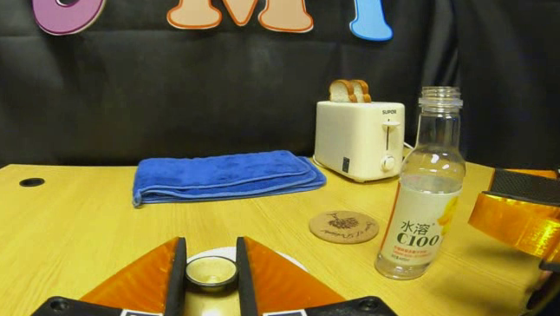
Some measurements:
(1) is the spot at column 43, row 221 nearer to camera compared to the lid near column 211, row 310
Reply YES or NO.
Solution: NO
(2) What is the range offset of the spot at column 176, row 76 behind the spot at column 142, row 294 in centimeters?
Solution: roughly 43.9 cm
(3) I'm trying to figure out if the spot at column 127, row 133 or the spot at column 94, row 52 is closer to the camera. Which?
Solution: the spot at column 94, row 52
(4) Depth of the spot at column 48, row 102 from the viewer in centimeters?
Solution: roughly 43.5 cm
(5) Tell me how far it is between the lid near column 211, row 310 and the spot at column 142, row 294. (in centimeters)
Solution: roughly 3.2 cm
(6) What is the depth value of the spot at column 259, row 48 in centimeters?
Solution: roughly 56.4 cm
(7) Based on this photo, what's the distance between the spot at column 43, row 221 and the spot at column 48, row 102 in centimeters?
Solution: roughly 35.0 cm
